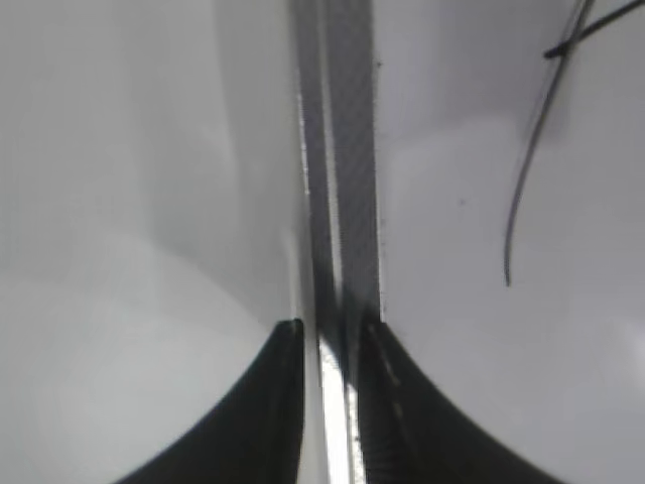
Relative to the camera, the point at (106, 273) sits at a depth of five inches.
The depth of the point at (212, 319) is five inches.
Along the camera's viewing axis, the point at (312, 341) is five inches out.
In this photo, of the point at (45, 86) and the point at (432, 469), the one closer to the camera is the point at (432, 469).
